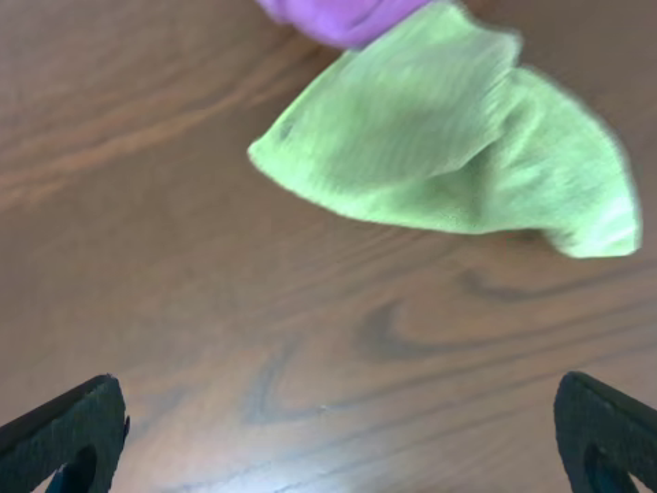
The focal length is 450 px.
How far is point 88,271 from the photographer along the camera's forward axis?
1.078 feet

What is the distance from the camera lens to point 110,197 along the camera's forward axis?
0.338 m

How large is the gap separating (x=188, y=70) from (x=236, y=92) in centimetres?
4.5

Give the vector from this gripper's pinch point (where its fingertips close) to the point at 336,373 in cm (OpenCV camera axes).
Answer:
(0.4, 5.1, 20.4)

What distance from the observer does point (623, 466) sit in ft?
0.243

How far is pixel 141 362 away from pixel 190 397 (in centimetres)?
4.4

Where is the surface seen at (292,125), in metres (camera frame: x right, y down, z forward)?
(-0.026, -0.086, 0.315)

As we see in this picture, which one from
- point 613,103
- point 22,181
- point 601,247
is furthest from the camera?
point 22,181

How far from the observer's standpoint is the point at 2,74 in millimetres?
367

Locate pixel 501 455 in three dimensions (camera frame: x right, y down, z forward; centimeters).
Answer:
(11.0, 13.2, 27.8)

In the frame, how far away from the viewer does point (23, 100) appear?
1.183 ft

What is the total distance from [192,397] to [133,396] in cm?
4.2

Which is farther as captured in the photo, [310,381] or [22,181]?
[22,181]

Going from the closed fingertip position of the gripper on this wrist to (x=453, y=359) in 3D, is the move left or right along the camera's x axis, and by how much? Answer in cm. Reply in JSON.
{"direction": "right", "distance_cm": 8.2}

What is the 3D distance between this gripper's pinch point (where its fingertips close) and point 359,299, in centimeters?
21.2

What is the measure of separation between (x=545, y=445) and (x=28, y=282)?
37.8 centimetres

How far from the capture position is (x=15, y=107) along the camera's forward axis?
0.360m

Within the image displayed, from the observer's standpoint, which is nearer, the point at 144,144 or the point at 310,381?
the point at 310,381

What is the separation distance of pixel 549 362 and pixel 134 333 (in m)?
0.283

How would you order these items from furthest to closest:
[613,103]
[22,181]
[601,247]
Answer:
[22,181] > [613,103] > [601,247]

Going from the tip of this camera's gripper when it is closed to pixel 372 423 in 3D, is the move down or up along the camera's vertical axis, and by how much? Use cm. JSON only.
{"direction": "down", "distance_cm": 8.2}

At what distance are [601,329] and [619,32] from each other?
216 millimetres

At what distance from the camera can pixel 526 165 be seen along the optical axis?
28.1 cm

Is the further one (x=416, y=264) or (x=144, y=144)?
(x=144, y=144)

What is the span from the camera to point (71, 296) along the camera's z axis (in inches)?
12.85

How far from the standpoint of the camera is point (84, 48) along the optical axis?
36.4cm

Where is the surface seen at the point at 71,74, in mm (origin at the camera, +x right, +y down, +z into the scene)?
(-209, -140, 360)
